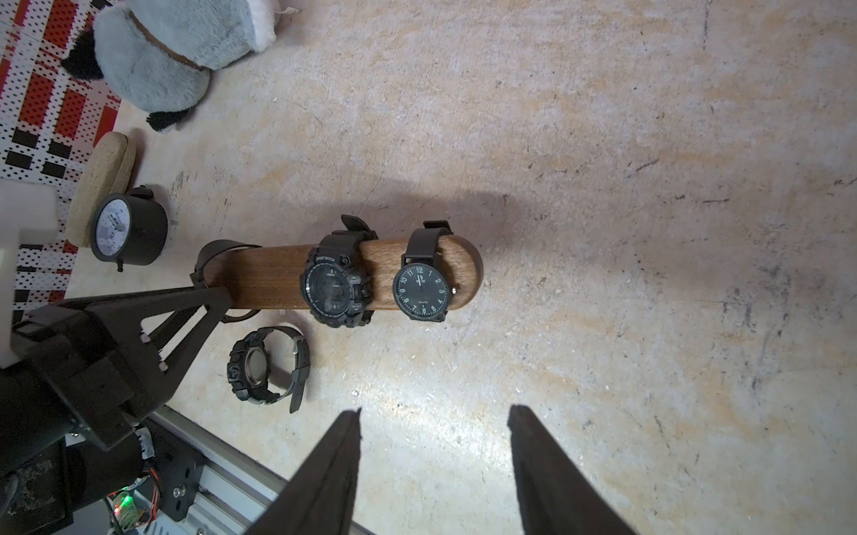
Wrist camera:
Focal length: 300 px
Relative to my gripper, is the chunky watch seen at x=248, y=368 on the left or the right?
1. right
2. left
2
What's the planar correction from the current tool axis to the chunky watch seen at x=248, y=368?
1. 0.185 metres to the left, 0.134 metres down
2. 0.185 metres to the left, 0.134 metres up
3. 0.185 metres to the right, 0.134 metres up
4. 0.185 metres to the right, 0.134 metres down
1
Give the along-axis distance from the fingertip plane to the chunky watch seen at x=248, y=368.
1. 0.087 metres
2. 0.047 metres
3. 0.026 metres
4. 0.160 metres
4
